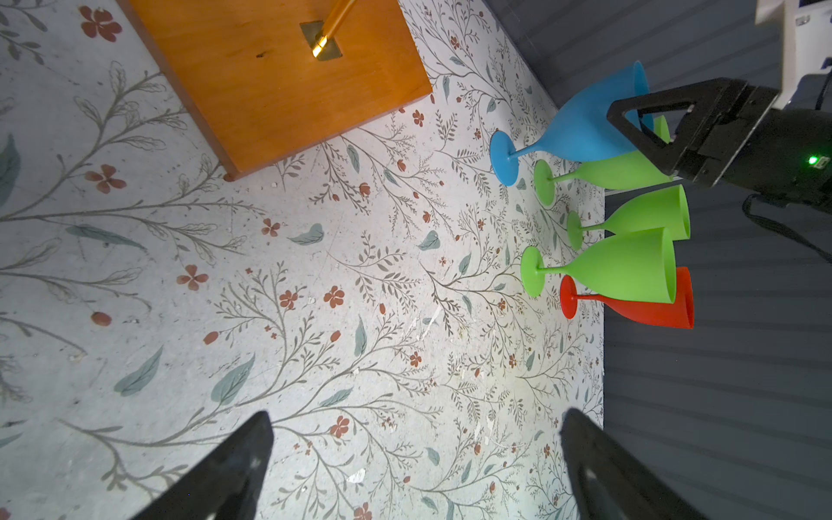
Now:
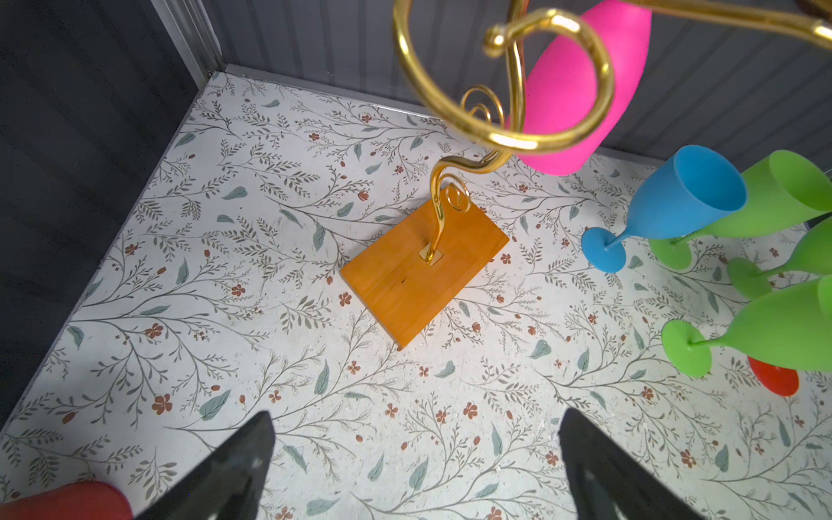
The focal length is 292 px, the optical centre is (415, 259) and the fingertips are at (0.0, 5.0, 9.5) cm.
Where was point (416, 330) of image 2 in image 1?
[268, 157]
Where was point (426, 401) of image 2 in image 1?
[267, 273]
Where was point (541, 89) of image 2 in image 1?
out of view
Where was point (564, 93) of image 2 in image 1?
out of view
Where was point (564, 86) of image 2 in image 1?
out of view
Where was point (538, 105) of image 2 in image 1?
out of view
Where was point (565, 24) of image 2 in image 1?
out of view
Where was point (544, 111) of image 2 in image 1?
out of view
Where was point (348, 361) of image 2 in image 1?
[91, 161]
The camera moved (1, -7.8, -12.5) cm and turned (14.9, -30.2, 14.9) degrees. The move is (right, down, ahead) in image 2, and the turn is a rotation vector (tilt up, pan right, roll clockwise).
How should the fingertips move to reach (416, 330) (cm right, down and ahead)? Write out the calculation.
Match in image 1: (268, 157)
Lens distortion: small, but non-square pixels can throw off triangulation
Depth ≈ 35.0 cm
Right of the camera ≈ 0.0 cm
Down from the camera ≈ 8.0 cm
Offset = (right, down, depth) - fingertips = (0.0, 8.0, 35.0) - (0.0, 5.0, 9.5) = (0.0, 3.0, 25.5) cm
If I closed now, would that point be between the fingertips? no
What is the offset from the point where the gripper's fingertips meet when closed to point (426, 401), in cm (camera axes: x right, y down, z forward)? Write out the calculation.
Match in image 1: (267, 273)
Lens distortion: small, but non-square pixels can throw off triangulation
Depth ≈ 34.0 cm
Right of the camera ≈ 1.3 cm
Down from the camera ≈ 15.5 cm
Offset = (right, down, depth) - fingertips = (1.3, 15.5, 34.0) - (0.0, 5.0, 9.5) = (1.3, 10.5, 24.5) cm
If I closed now, would that point be between the fingertips? no
